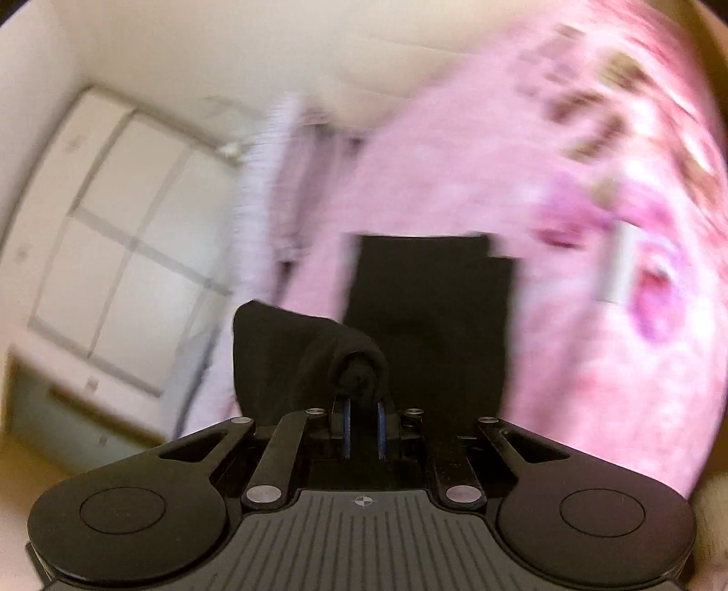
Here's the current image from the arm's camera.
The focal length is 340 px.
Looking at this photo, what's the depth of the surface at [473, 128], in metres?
0.362

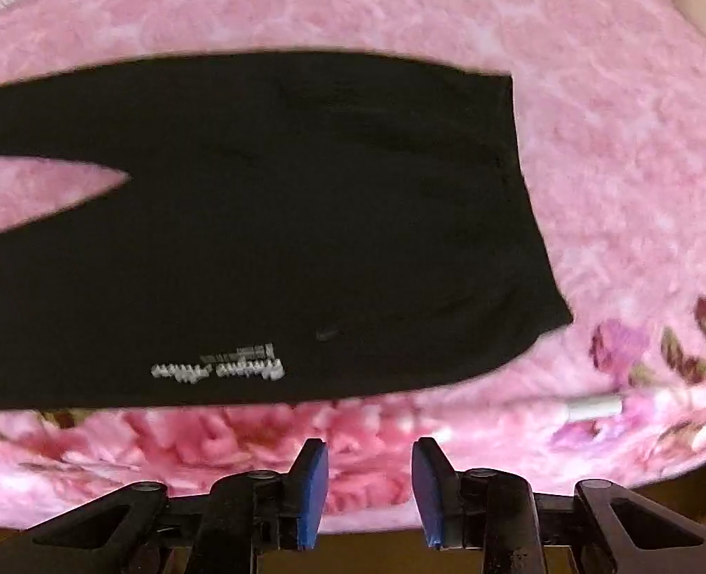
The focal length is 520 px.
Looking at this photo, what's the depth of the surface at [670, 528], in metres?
0.065

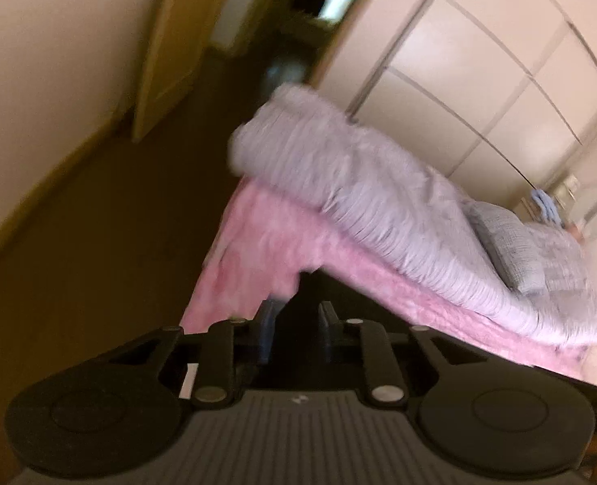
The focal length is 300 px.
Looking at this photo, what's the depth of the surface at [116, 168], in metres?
1.153

